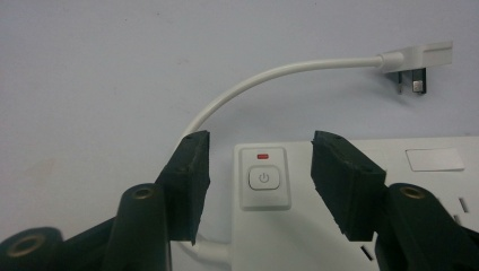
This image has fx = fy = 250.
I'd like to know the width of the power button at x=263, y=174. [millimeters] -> The power button at x=263, y=174: about 18 millimetres.
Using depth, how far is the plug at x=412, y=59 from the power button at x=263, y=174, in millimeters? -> Around 137 millimetres, point to point.
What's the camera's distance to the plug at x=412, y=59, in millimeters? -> I'd say 174 millimetres.
